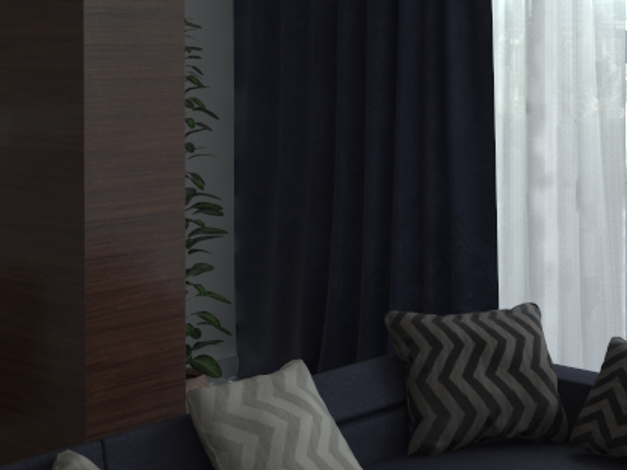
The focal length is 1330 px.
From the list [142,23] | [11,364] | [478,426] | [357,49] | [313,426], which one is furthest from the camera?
[357,49]

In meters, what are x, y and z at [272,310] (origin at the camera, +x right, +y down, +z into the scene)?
(-0.19, 0.36, 6.57)

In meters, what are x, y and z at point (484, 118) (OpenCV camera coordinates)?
(0.71, -0.48, 5.56)

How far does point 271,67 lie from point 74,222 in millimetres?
1880

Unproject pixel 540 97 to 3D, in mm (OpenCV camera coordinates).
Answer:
(928, -558, 5405)

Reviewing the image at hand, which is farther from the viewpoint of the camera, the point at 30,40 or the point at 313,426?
the point at 30,40

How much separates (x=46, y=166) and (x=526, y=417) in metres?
1.93

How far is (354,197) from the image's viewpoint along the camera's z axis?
242 inches

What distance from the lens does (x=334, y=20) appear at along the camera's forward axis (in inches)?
241

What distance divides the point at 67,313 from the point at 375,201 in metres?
1.62

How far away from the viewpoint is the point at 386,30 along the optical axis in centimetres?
586

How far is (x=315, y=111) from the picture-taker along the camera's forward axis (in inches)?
244

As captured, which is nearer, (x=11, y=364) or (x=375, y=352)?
(x=11, y=364)

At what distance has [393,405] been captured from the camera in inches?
182

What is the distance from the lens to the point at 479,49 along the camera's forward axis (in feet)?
18.1

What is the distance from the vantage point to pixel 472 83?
5.60 m

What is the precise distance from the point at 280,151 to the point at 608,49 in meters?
1.83

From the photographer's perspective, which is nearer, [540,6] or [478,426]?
[478,426]

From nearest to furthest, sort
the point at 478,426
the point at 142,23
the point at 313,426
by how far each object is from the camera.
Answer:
1. the point at 313,426
2. the point at 478,426
3. the point at 142,23

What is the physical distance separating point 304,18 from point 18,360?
82.4 inches

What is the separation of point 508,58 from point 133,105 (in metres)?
1.60

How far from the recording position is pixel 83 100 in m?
4.74

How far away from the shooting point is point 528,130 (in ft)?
17.8
